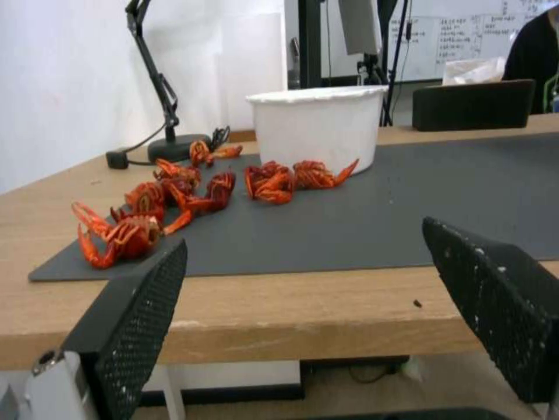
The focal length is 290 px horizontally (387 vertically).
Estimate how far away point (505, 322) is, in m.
0.077
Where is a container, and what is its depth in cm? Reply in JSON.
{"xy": [329, 124], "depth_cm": 37.1}
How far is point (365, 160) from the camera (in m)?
0.422
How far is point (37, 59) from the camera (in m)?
0.755
